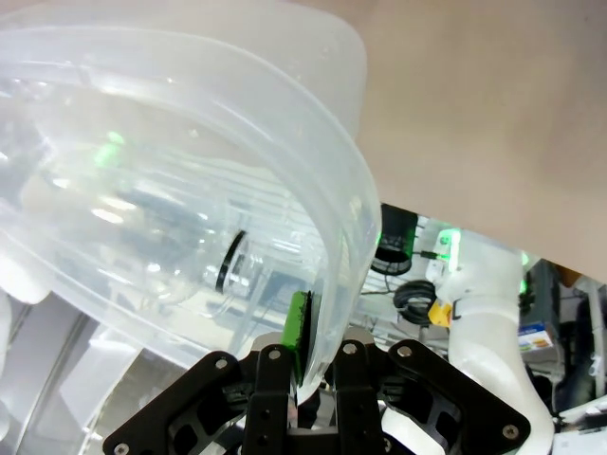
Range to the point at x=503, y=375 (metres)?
0.378 metres
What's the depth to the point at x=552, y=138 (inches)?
9.9 inches
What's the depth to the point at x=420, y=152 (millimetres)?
319 millimetres
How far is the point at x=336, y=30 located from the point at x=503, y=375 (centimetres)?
44.6 centimetres
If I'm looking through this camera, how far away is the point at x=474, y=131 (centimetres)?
28.0 centimetres
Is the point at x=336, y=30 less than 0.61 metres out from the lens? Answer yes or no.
Yes
